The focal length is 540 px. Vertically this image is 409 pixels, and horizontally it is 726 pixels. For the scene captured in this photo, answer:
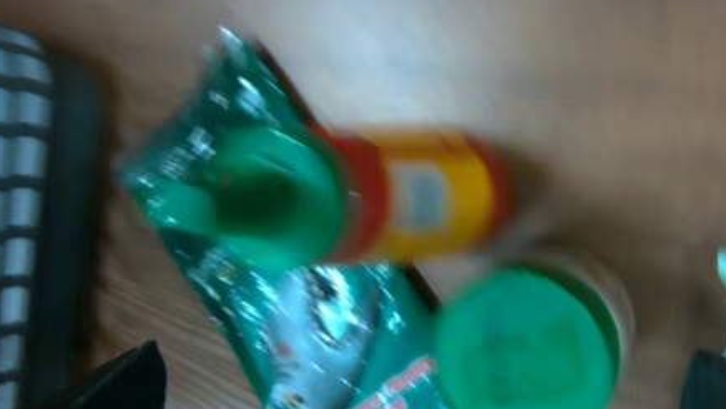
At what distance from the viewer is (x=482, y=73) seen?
0.893ft

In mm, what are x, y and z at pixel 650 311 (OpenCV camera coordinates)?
(132, 49, 235)

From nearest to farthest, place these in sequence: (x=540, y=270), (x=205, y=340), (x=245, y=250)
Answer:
(x=245, y=250) → (x=540, y=270) → (x=205, y=340)

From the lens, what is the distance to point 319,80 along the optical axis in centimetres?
32.6

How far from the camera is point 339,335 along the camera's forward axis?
29.9 centimetres

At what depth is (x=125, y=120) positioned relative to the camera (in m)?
0.422

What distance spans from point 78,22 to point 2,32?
0.234 ft

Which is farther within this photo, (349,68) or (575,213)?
(349,68)

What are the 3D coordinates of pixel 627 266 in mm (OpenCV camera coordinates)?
(123, 29, 240)

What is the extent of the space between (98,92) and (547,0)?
34.8 centimetres

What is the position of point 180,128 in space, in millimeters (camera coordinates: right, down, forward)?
(-119, -50, 369)

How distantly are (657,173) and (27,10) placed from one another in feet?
1.682

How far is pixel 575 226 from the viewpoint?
0.823 ft

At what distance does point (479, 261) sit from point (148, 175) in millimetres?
236

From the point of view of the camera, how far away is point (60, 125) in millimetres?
416

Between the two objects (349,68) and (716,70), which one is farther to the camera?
(349,68)

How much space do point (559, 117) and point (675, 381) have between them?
132 millimetres

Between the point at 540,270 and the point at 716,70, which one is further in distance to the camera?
the point at 716,70

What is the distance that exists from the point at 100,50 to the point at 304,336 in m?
0.285

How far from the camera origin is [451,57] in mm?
281

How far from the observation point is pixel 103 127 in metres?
0.435

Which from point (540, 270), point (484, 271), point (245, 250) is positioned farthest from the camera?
point (484, 271)

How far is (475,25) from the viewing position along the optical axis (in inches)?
10.73
